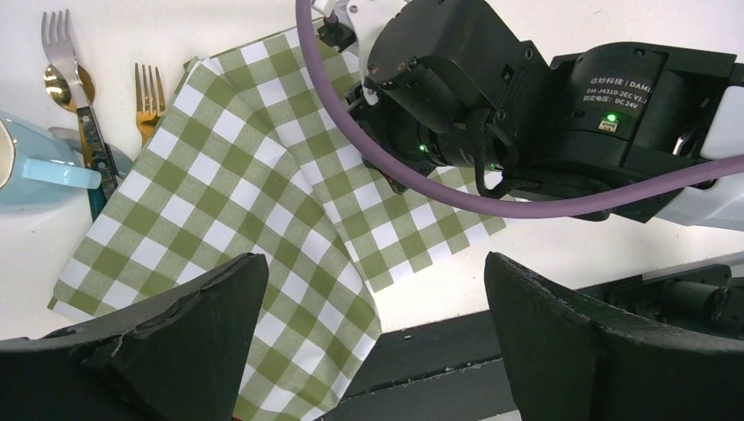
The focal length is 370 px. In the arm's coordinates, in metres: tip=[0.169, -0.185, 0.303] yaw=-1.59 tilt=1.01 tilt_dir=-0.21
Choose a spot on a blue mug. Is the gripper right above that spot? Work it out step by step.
Blue mug: at (42, 171)
Where the gripper would land: (308, 245)
Offset right in the image: about -0.209 m
Offset up in the image: about 0.055 m
Image right, in the arm's axes = (cos(yaw), sin(yaw)) = (cos(-1.59), sin(-1.59)) = (-0.019, -1.000)
Image up, in the arm's axes = (-sin(yaw), cos(yaw)) = (1.000, -0.019)
Move = offset right * image right + offset up * image up = -0.209 * (-0.019, -1.000) + 0.055 * (1.000, -0.019) = (0.059, 0.208) m
New position = tip + move = (0.169, -0.185) + (0.059, 0.208) = (0.228, 0.023) m
Distance to move = sqrt(0.059^2 + 0.208^2) = 0.216 m
Lined up (within 0.02 m)? 0.216 >= 0.02, so no
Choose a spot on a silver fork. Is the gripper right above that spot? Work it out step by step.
Silver fork: at (55, 31)
Where the gripper would land: (308, 245)
Offset right in the image: about -0.254 m
Offset up in the image: about 0.213 m
Image right, in the arm's axes = (cos(yaw), sin(yaw)) = (cos(-1.59), sin(-1.59)) = (-0.019, -1.000)
Image up, in the arm's axes = (-sin(yaw), cos(yaw)) = (1.000, -0.019)
Move = offset right * image right + offset up * image up = -0.254 * (-0.019, -1.000) + 0.213 * (1.000, -0.019) = (0.218, 0.250) m
New position = tip + move = (0.169, -0.185) + (0.218, 0.250) = (0.387, 0.065) m
Distance to move = sqrt(0.218^2 + 0.250^2) = 0.332 m
Lined up (within 0.02 m)? 0.332 >= 0.02, so no
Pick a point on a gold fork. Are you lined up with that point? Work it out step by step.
Gold fork: at (151, 101)
Where the gripper would land: (308, 245)
Offset right in the image: about -0.163 m
Offset up in the image: about 0.149 m
Image right, in the arm's axes = (cos(yaw), sin(yaw)) = (cos(-1.59), sin(-1.59)) = (-0.019, -1.000)
Image up, in the arm's axes = (-sin(yaw), cos(yaw)) = (1.000, -0.019)
Move = offset right * image right + offset up * image up = -0.163 * (-0.019, -1.000) + 0.149 * (1.000, -0.019) = (0.152, 0.160) m
New position = tip + move = (0.169, -0.185) + (0.152, 0.160) = (0.321, -0.025) m
Distance to move = sqrt(0.152^2 + 0.160^2) = 0.221 m
Lined up (within 0.02 m)? 0.221 >= 0.02, so no
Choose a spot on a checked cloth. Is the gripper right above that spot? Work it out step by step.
Checked cloth: at (249, 180)
Where the gripper would land: (308, 245)
Offset right in the image: about -0.061 m
Offset up in the image: about 0.071 m
Image right, in the arm's axes = (cos(yaw), sin(yaw)) = (cos(-1.59), sin(-1.59)) = (-0.019, -1.000)
Image up, in the arm's axes = (-sin(yaw), cos(yaw)) = (1.000, -0.019)
Move = offset right * image right + offset up * image up = -0.061 * (-0.019, -1.000) + 0.071 * (1.000, -0.019) = (0.072, 0.060) m
New position = tip + move = (0.169, -0.185) + (0.072, 0.060) = (0.241, -0.125) m
Distance to move = sqrt(0.072^2 + 0.060^2) = 0.094 m
Lined up (within 0.02 m)? 0.094 >= 0.02, so no
